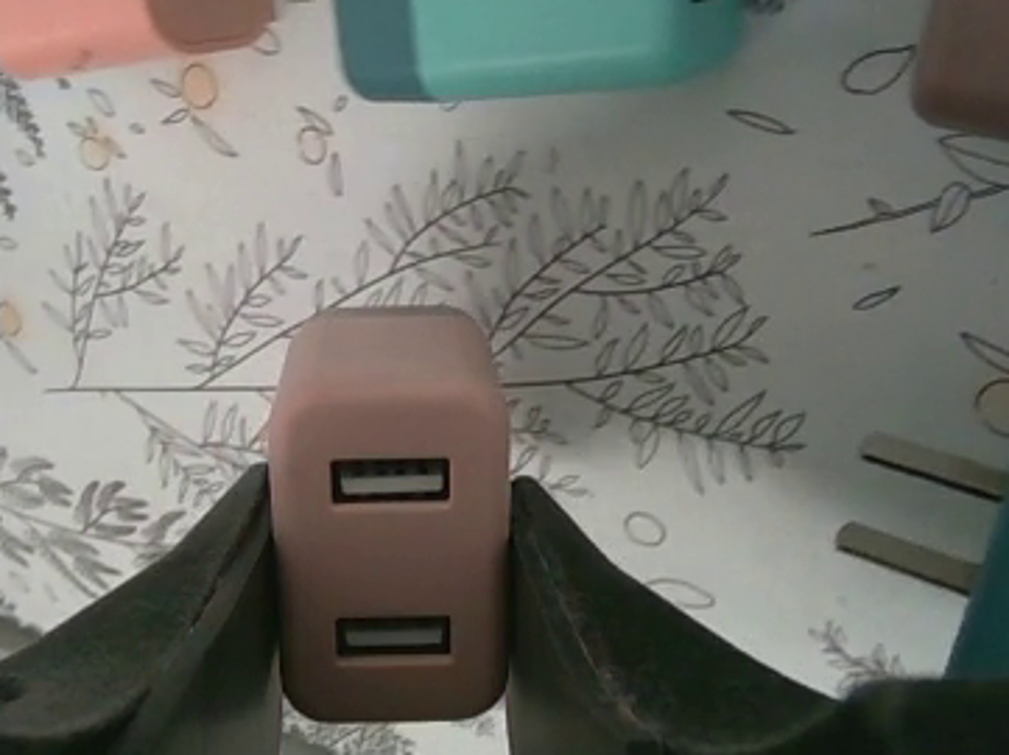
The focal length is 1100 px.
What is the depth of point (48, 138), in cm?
22.2
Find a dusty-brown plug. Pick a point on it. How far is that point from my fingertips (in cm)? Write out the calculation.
Where the fingertips would meet: pixel (397, 501), depth ~ 14.9 cm
Dusty-brown plug: pixel (392, 513), depth ~ 11.8 cm
Ahead = object depth - fingertip depth = 11.8 - 14.9 = -3.1 cm
Right of the fingertips ~ 0.0 cm
Down from the fingertips ~ -0.3 cm
Total distance = sqrt(ahead**2 + right**2 + down**2) = sqrt((-3.1)**2 + 0.0**2 + (-0.3)**2) = 3.1 cm
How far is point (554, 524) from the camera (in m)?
0.123
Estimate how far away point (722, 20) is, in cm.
12.9
